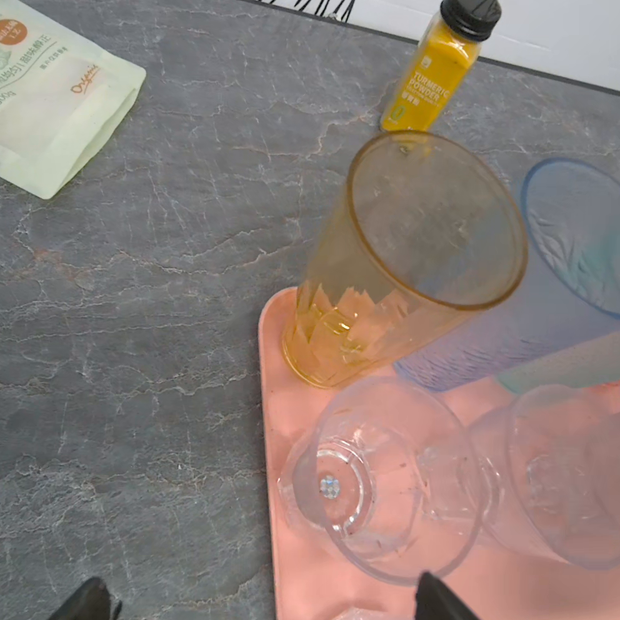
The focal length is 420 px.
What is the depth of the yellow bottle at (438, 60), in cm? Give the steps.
Real span ≈ 4.2 cm
Opposite edges: (417, 49), (465, 75)
Span in pixels = √((465 - 417)² + (75 - 49)²) = 55 px
Depth = focal length × real span / span in pixels = 420 × 4.2 / 55 = 32.1 cm
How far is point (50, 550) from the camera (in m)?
0.224
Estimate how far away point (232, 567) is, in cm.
24.2
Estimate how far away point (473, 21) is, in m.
0.302
